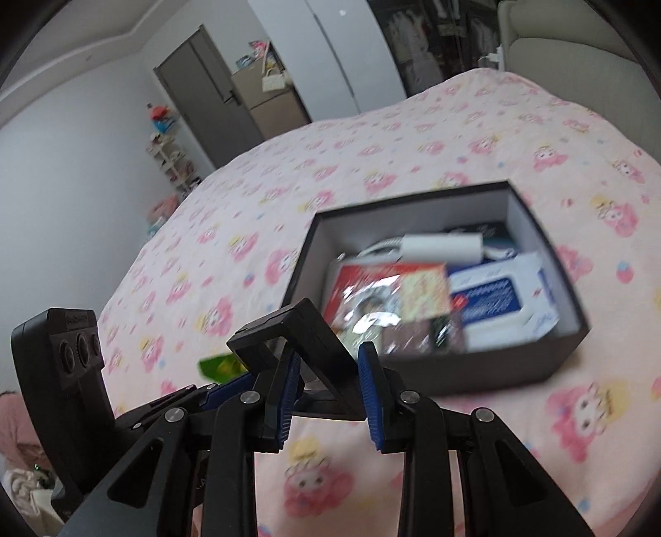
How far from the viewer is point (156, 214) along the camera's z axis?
1.979 m

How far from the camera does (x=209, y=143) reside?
99.93 inches

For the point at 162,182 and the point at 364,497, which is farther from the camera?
the point at 162,182

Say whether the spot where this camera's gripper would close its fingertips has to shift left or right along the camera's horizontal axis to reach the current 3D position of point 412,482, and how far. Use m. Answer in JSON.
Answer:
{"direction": "right", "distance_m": 0.019}

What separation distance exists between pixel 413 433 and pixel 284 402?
0.043m

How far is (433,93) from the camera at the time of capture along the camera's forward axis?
83.2 centimetres

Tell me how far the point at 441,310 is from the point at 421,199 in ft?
0.549

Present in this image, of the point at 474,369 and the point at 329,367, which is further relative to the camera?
the point at 474,369

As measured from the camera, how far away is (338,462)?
22.3 cm

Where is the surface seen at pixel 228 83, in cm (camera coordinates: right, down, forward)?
(-103.0, -208.0, 191.0)

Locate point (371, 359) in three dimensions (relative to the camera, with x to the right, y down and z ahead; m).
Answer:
(0.018, 0.031, 0.100)

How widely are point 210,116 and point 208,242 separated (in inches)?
101.51

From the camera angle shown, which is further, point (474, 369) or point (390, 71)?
point (390, 71)

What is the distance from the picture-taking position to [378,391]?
80mm

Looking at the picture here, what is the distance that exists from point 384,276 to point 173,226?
1.072 metres

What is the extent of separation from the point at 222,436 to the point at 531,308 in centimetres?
25.7

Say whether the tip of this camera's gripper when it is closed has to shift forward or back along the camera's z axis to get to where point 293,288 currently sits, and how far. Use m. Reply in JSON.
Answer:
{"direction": "forward", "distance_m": 0.164}

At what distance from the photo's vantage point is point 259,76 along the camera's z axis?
5.013 ft

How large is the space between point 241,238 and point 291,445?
0.499 m

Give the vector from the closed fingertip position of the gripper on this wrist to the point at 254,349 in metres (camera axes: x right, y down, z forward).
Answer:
(-0.041, 0.001, 0.005)

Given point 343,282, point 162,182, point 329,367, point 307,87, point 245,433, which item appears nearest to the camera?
point 245,433

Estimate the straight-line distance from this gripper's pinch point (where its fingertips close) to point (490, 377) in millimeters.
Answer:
172

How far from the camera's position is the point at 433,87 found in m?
0.847

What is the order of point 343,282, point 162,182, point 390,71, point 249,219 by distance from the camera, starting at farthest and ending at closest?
point 162,182 > point 390,71 > point 249,219 > point 343,282

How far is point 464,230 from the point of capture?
0.324 meters

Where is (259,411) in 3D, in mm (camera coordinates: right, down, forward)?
(-22, 42, 74)

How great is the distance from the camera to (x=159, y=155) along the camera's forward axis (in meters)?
2.014
